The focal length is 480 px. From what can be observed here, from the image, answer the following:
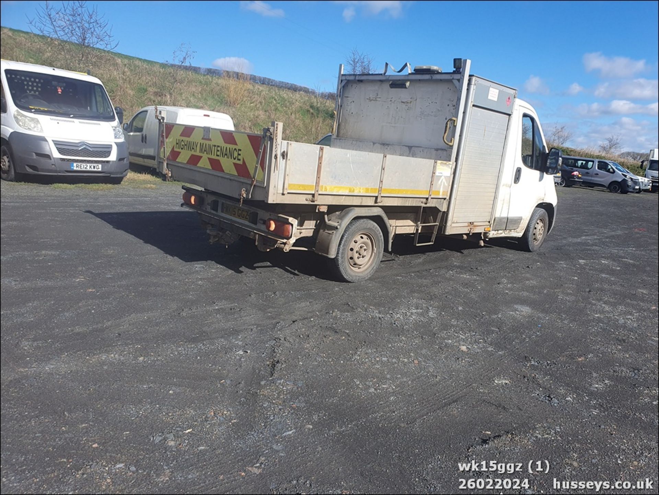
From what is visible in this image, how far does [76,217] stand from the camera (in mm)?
6098

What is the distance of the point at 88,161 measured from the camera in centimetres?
238

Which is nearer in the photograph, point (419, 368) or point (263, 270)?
point (419, 368)

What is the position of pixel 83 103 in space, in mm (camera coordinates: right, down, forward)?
(-1476, -866, 2914)

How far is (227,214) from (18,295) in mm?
4463

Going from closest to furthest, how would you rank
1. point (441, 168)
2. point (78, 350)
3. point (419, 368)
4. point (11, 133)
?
point (11, 133) → point (78, 350) → point (419, 368) → point (441, 168)

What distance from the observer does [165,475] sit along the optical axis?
252 centimetres

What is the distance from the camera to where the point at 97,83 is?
18.5 feet

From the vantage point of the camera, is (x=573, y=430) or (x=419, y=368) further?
(x=419, y=368)

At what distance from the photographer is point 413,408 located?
140 inches

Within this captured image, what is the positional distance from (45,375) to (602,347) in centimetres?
521

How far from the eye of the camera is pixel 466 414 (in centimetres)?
357

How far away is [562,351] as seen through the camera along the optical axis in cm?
498

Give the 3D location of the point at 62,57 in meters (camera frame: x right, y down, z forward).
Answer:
(-1.44, -1.02, 2.62)

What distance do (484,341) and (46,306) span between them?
3.92 metres

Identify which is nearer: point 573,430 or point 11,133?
point 11,133

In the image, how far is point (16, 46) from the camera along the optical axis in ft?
5.13

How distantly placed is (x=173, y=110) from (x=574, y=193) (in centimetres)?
2225

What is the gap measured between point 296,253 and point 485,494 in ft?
16.3

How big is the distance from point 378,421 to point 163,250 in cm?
420

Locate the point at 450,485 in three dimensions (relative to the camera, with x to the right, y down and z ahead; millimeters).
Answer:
(708, 1391, 2836)

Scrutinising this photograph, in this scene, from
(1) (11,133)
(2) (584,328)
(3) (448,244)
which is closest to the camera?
(1) (11,133)

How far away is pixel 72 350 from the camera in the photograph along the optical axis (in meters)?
3.38
